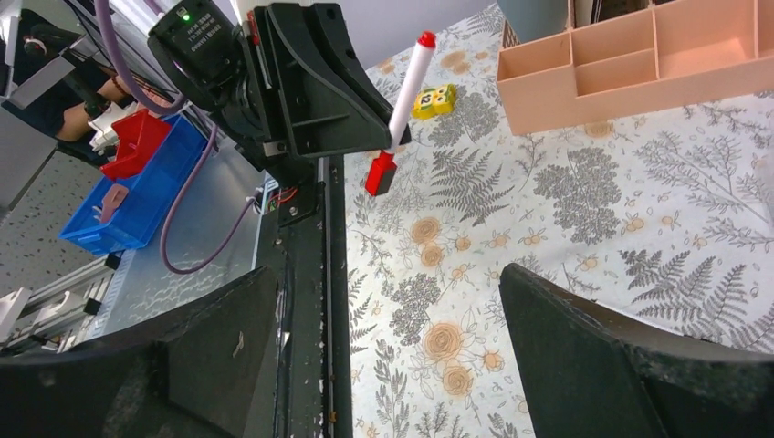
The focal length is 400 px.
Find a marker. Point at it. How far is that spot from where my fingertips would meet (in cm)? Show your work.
Where the fingertips would meet: pixel (388, 272), depth: about 14.9 cm
Marker: pixel (382, 166), depth: about 24.3 cm
Forward = object depth - fingertip depth = 24.3 - 14.9 = 9.4 cm
Right of the fingertips: about -0.4 cm
Down from the fingertips: about -5.3 cm
Straight-line distance = sqrt(forward^2 + right^2 + down^2) = sqrt(9.4^2 + (-0.4)^2 + (-5.3)^2) = 10.8 cm
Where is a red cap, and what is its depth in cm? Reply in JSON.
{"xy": [425, 40], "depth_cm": 19.2}
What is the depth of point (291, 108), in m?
0.265
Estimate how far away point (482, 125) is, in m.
0.560
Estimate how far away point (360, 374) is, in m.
0.422
